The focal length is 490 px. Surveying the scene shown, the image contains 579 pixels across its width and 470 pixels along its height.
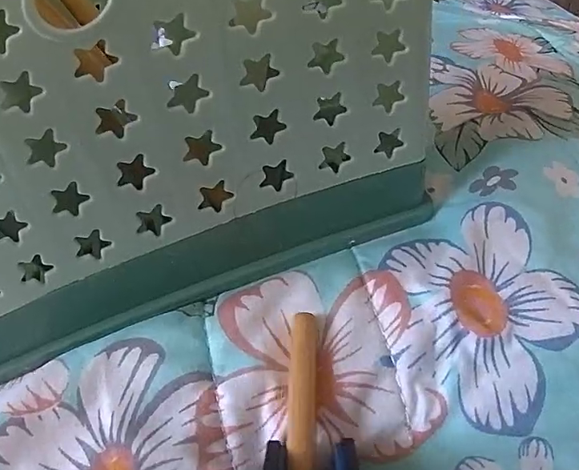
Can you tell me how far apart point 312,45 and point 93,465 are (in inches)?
4.86

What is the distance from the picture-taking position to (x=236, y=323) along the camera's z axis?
0.138 metres

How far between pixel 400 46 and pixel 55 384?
138mm

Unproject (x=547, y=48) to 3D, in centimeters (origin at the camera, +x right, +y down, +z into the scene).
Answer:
(15.2, -12.1, 25.6)

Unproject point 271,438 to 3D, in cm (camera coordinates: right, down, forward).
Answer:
(-0.5, 5.0, 11.5)

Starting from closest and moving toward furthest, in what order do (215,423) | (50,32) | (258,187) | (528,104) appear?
(50,32) → (215,423) → (258,187) → (528,104)

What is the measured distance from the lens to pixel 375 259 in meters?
0.150

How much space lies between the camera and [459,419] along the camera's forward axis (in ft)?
0.367

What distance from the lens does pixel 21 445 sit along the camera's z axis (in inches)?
4.61

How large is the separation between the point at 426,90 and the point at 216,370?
10.2 centimetres

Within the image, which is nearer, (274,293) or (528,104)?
(274,293)

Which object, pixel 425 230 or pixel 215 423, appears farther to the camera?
pixel 425 230

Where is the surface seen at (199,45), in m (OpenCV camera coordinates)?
(-0.021, -0.046, 0.110)

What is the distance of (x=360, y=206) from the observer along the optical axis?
157mm

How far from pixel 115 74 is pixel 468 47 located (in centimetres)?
20.6

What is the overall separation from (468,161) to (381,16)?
3.11 inches

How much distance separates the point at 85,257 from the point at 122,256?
0.011 m

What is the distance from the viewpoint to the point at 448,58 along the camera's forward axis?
0.237m

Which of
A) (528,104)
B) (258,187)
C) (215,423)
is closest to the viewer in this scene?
(215,423)

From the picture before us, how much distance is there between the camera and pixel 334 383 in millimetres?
123

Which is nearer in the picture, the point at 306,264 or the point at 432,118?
the point at 306,264

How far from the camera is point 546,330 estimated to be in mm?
124

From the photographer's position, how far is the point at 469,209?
159mm
